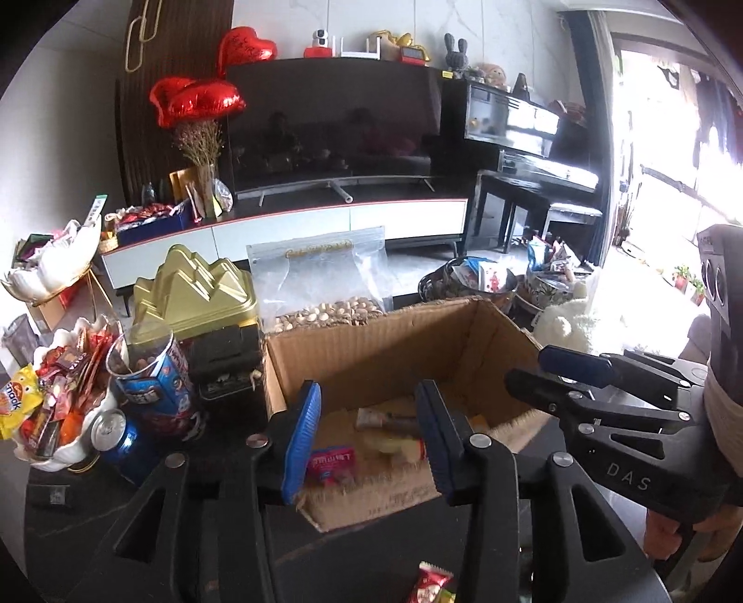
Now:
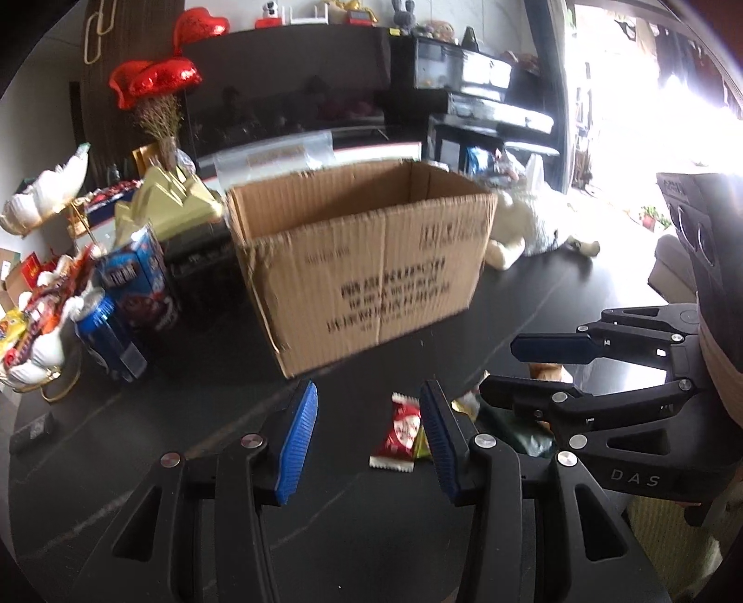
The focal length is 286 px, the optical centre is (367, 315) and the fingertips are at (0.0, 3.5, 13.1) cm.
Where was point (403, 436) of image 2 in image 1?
[423, 601]
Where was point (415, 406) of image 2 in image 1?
[438, 574]
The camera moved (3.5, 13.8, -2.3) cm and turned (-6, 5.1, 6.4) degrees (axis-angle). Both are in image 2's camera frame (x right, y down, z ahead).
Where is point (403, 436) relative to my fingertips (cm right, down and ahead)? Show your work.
Match in image 1: (423, 601)
Lens distortion: too large to triangulate
Depth by eye ≈ 20.7 cm
Right of the camera ≈ 2.8 cm
Down from the camera ≈ 9.4 cm
From the fingertips = (right, down, depth) − fingertips = (2.8, 9.4, 20.7) − (0.0, 3.5, 13.1) = (2.8, 5.9, 7.6) cm
Would the fingertips close on that exact spot? no
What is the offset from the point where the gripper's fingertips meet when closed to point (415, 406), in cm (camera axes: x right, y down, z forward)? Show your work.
Match in image 1: (438, 574)
Lens distortion: too large to triangulate
Depth by eye ≈ 23.1 cm
Right of the camera ≈ 4.1 cm
Down from the camera ≈ 7.7 cm
From the fingertips = (right, down, depth) − fingertips = (4.1, 7.7, 23.1) − (0.0, 3.5, 13.1) = (4.1, 4.2, 10.0) cm
Would the fingertips close on that exact spot? no
